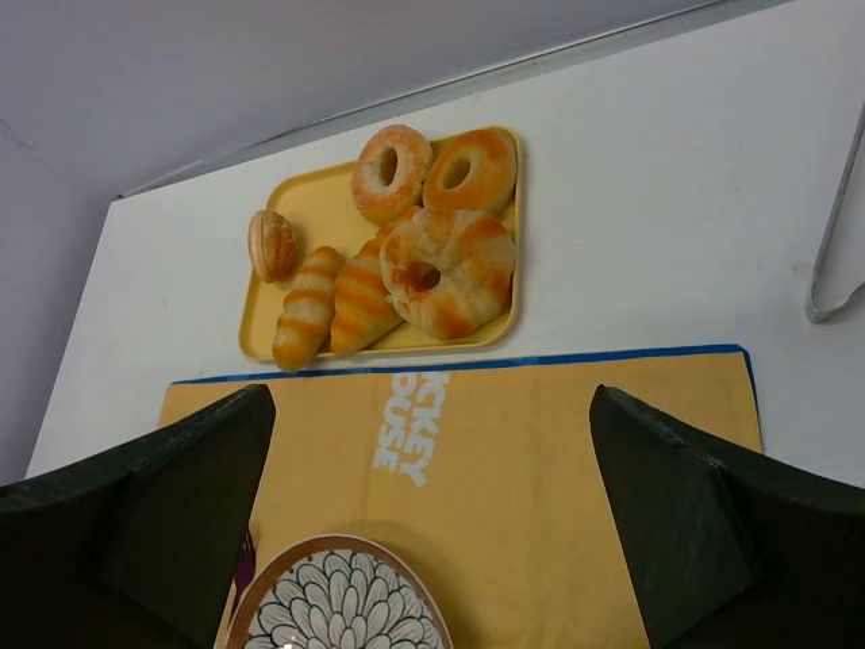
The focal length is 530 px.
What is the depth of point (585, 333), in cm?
40.7
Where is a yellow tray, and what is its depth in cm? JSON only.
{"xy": [314, 202], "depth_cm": 59.5}
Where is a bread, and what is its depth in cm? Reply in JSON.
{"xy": [304, 321], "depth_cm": 49.1}
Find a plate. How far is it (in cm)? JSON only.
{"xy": [338, 591], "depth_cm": 41.6}
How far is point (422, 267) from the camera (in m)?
0.443
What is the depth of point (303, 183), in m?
0.615
